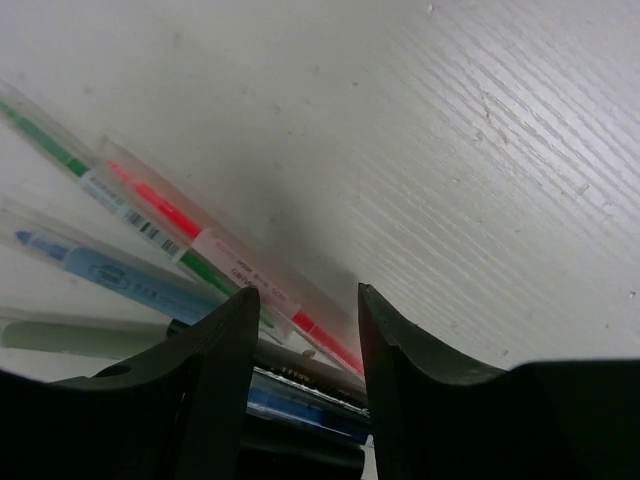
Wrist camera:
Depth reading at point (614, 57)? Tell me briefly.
Maybe 12.9 cm.

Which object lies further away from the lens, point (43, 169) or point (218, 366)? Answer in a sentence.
That's point (43, 169).

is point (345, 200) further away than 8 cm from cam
Yes.

